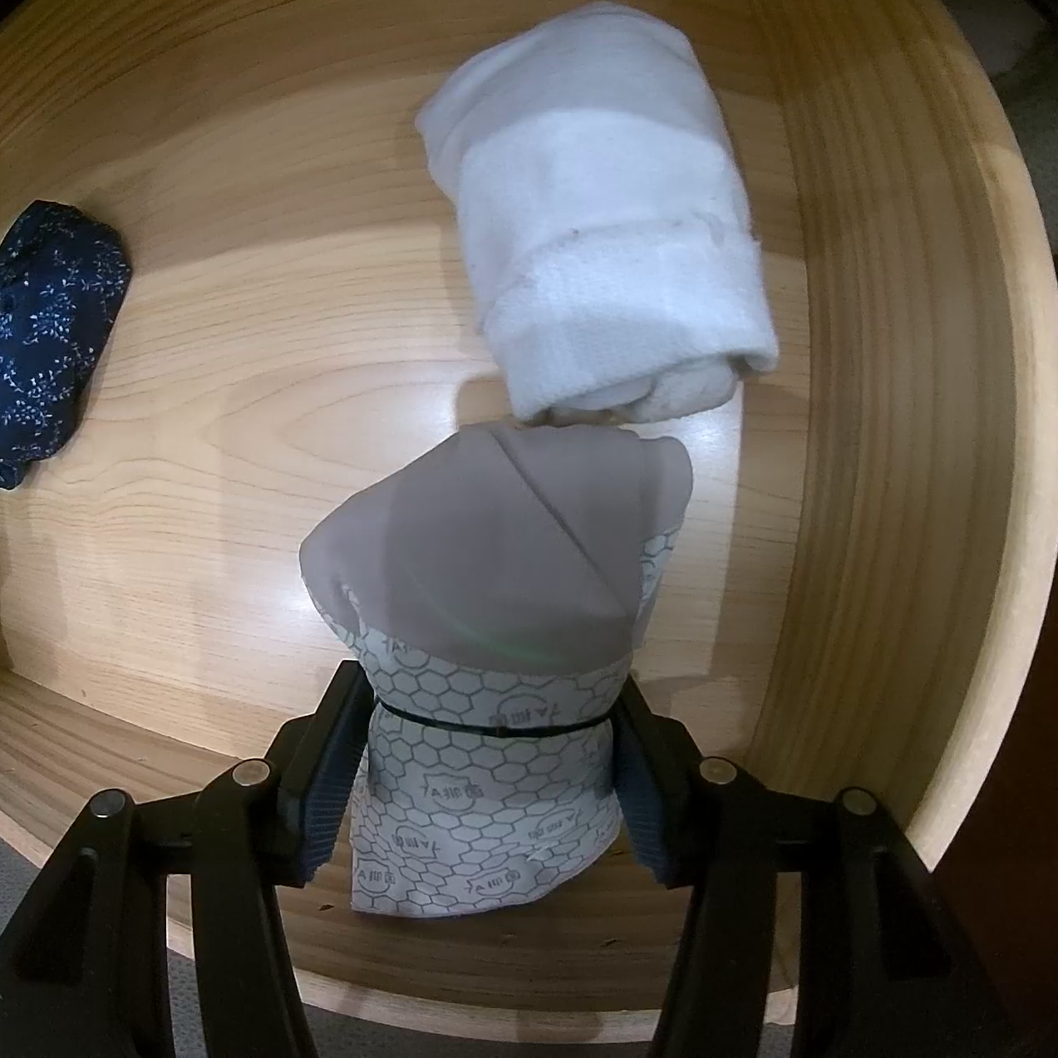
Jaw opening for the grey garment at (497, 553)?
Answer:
5.9 centimetres
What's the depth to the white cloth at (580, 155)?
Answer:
7.6 centimetres
